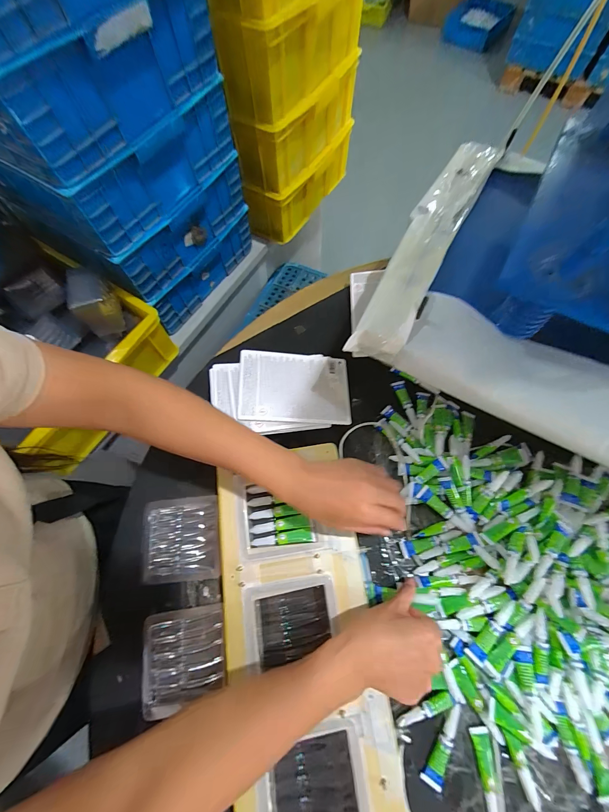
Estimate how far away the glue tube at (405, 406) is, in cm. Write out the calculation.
Edges: (397, 381), (415, 426)
Actual size ≈ 7.7 cm
Size in the image = sqrt((415 - 397)^2 + (426 - 381)^2) = 48 px
Focal length ≈ 310 px
Distance = focal length * actual size / size in the image = 310 * 7.7 / 48 = 49.7 cm
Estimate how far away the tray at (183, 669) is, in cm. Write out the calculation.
Edges: (169, 611), (169, 716)
Actual size ≈ 12.6 cm
Size in the image = 716 - 611 = 105 px
Distance = focal length * actual size / size in the image = 310 * 12.6 / 105 = 37.2 cm
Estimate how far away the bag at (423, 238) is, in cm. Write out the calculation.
Edges: (478, 144), (368, 356)
Actual size ≈ 32.7 cm
Size in the image = sqrt((478 - 368)^2 + (356 - 144)^2) = 239 px
Distance = focal length * actual size / size in the image = 310 * 32.7 / 239 = 42.4 cm
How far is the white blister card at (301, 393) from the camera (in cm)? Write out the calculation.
Edges: (239, 385), (349, 392)
Actual size ≈ 16.9 cm
Size in the image = sqrt((349 - 239)^2 + (392 - 385)^2) = 110 px
Distance = focal length * actual size / size in the image = 310 * 16.9 / 110 = 47.6 cm
